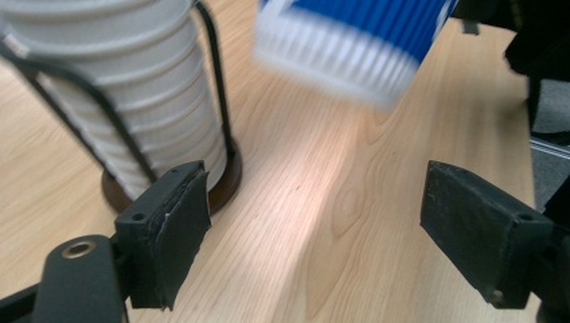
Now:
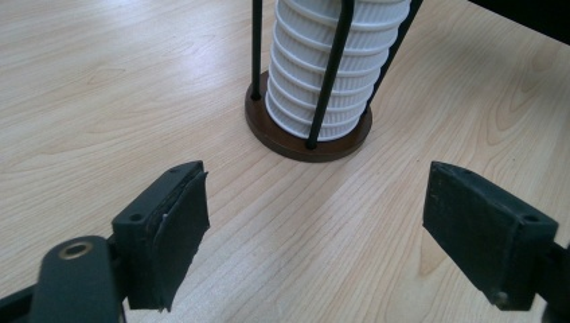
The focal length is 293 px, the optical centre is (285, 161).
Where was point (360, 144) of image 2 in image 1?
[234, 191]
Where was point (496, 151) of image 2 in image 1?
[376, 149]
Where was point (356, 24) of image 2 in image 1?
[132, 105]
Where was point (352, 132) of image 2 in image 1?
[221, 182]
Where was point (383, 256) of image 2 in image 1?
[267, 311]
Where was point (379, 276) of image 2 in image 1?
out of view
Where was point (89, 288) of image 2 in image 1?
on the gripper
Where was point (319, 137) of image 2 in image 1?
hidden
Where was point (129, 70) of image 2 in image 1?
out of view
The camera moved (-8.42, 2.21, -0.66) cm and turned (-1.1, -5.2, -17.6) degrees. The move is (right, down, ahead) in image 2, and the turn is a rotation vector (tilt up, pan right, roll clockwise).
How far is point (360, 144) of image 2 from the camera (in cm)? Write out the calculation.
Match in image 1: (234, 191)
Lens distortion: small
Without the rotation = (234, 191) rotated by (1.1, 5.2, 17.6) degrees = (255, 173)
Shift in x = 255 − 360 = -105 px
Pixels from centre = 255 − 285 = -30 px
Depth = (focal length × move right − pixels from centre × move ahead) / shift = (293 × (-8.42) − (-30) × (-0.66)) / (-105) = (-2467.06 − 19.8) / (-105) = -2486.86 / (-105) = 23.7 cm
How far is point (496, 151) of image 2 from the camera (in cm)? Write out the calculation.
Match in image 1: (376, 149)
Lens distortion: small
Without the rotation = (376, 149) rotated by (1.1, 5.2, 17.6) degrees = (406, 176)
Shift in x = 406 − 496 = -90 px
Pixels from centre = 406 − 285 = 121 px
Depth = (focal length × move right − pixels from centre × move ahead) / shift = (293 × (-8.42) − 121 × (-0.66)) / (-90) = (-2467.06 − (-79.86)) / (-90) = -2387.2 / (-90) = 26.5 cm
